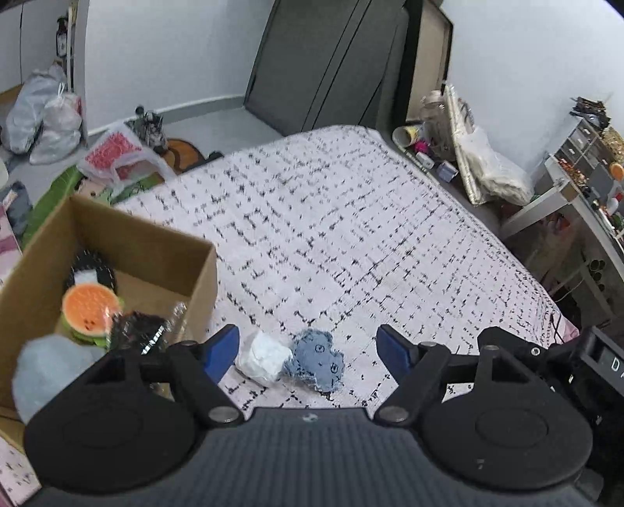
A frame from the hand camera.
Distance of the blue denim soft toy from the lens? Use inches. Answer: About 9.9 inches from the camera.
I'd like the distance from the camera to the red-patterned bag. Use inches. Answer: Somewhere near 30.7 inches.
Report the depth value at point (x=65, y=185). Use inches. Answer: Approximately 29.3 inches.
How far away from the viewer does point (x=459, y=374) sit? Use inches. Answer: Estimated at 3.4 inches.
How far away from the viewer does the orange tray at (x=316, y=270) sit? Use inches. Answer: I can't spot any orange tray.
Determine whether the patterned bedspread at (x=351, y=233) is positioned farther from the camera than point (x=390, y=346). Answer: yes
